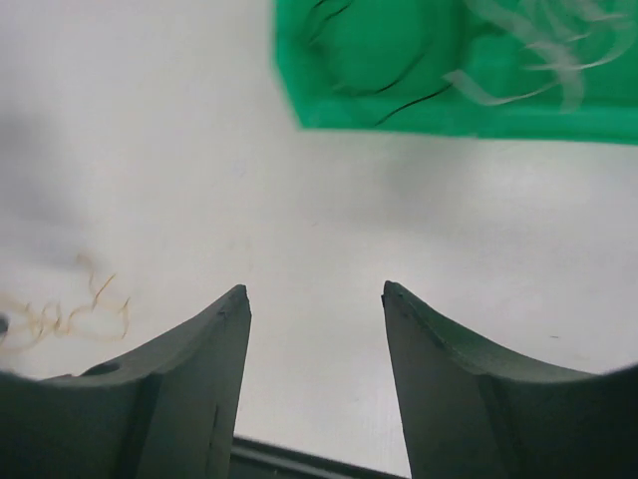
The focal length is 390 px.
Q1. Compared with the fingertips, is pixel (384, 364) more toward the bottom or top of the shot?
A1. Bottom.

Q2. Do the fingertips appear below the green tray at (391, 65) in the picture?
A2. Yes.

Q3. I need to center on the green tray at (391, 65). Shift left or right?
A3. Right.

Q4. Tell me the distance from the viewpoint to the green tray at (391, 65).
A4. 27.7 cm.

